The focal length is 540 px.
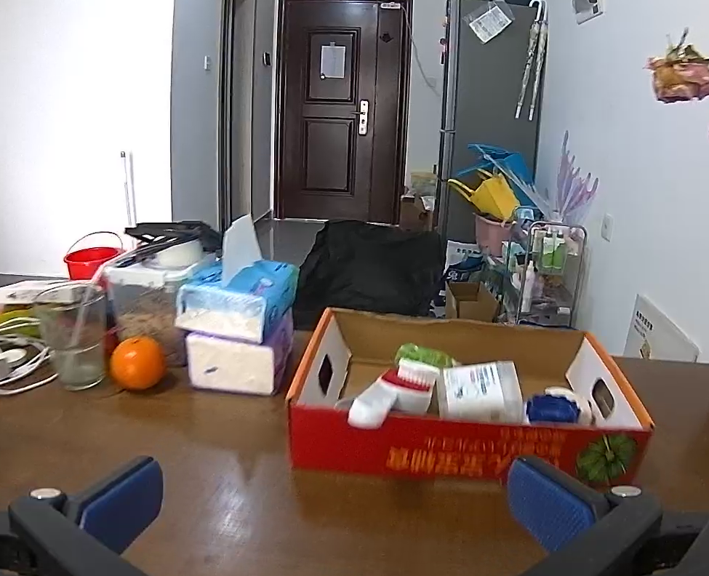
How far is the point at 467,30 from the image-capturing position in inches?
109.08

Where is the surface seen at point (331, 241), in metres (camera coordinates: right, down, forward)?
(-0.079, -0.167, 1.930)

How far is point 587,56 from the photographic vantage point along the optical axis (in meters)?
2.06

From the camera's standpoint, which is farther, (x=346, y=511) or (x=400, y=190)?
(x=400, y=190)

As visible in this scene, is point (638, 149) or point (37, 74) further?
point (37, 74)

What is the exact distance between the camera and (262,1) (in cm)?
396.0

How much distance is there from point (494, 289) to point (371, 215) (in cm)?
244.6

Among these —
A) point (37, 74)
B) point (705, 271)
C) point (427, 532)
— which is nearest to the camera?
point (427, 532)

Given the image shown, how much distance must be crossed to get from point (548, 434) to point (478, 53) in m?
2.84

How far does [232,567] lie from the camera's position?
0.34 meters

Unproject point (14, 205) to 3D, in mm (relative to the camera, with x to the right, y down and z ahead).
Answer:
(-2028, -532, 2791)

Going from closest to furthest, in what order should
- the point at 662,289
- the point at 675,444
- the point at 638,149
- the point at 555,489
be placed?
the point at 555,489, the point at 675,444, the point at 662,289, the point at 638,149

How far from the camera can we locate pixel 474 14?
273.4cm

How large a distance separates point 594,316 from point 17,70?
10.558 ft

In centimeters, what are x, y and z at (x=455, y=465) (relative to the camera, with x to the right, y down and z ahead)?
(8.7, 15.0, 44.3)

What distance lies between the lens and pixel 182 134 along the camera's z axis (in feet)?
9.18

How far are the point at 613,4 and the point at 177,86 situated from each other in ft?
7.03

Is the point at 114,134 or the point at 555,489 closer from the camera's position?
the point at 555,489

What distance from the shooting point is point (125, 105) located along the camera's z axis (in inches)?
101.51

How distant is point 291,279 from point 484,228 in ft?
7.66

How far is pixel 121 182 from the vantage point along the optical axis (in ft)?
8.88

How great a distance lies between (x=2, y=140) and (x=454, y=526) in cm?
332.8

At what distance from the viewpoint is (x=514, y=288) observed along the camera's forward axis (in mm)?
2246
